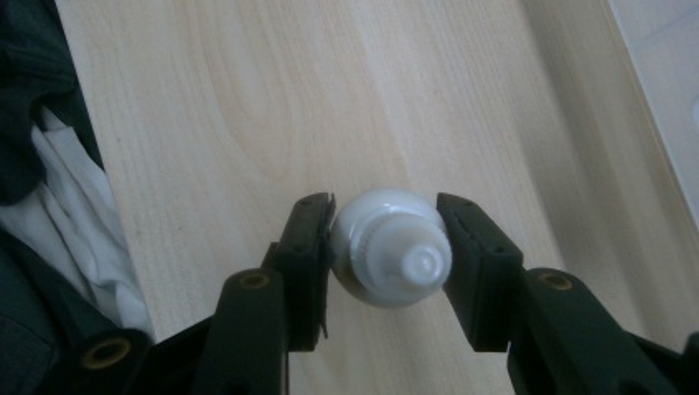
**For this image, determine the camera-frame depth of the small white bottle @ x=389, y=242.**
7.5cm

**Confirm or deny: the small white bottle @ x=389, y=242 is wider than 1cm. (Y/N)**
Y

